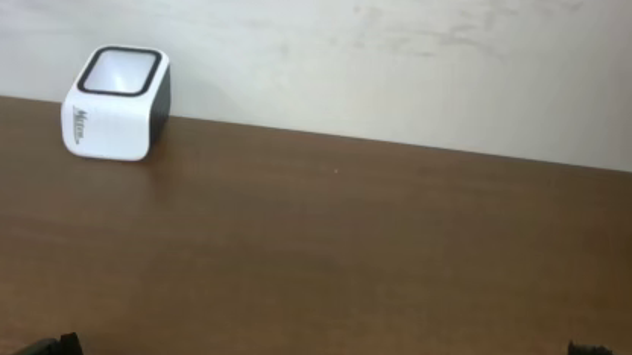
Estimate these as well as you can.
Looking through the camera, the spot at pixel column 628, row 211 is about 20.9 in away.
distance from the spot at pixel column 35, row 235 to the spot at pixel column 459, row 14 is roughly 18.8 in
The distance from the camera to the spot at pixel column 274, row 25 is 22.7 in.
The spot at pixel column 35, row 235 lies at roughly 15.5 in from the camera.
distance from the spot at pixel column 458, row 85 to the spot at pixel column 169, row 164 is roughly 13.6 in
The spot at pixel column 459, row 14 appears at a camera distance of 21.8 in.
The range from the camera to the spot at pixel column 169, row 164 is 20.5 in.
